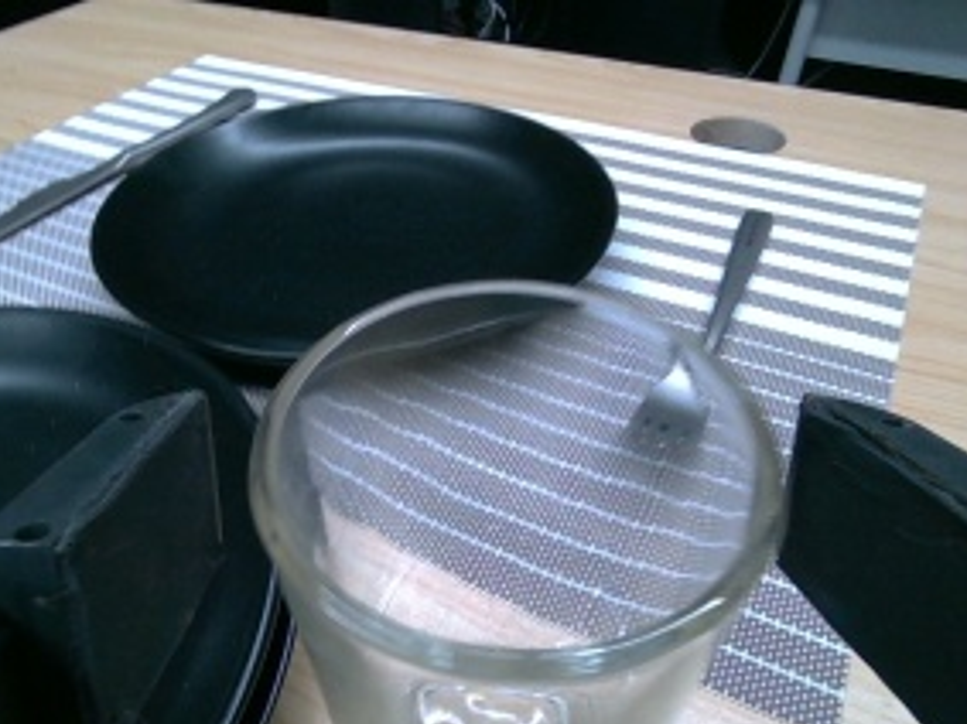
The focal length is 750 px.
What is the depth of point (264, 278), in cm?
29.5
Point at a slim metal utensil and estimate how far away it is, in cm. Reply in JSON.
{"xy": [671, 418], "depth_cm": 12.0}
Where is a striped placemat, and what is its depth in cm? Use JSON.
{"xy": [811, 343], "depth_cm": 27.0}
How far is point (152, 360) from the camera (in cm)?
22.3
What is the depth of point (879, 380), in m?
0.255
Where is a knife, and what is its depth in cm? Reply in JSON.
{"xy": [66, 189], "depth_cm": 37.0}
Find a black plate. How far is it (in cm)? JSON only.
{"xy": [339, 203], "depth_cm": 33.8}
